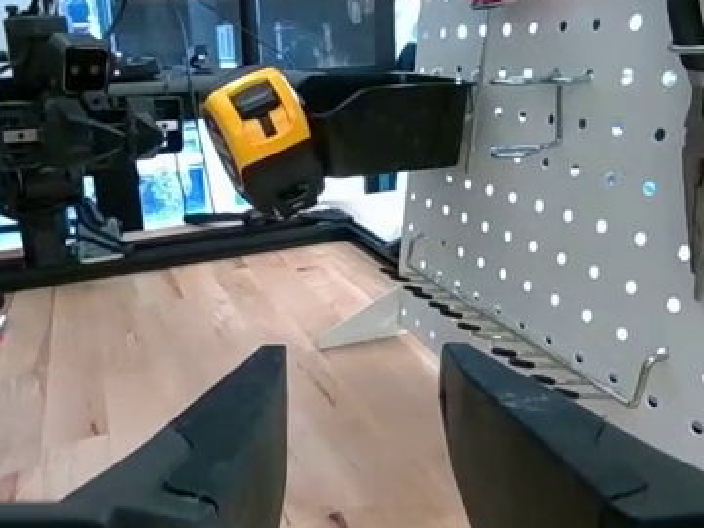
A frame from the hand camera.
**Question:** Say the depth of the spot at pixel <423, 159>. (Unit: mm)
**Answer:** roughly 409 millimetres

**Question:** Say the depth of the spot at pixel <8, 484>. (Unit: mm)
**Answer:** roughly 376 millimetres

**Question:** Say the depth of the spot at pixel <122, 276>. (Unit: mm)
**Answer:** roughly 721 millimetres

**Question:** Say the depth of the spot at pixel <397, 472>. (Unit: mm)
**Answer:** roughly 385 millimetres

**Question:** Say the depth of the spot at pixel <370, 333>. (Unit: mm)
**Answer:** roughly 553 millimetres

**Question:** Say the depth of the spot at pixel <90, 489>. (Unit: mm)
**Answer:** roughly 60 millimetres

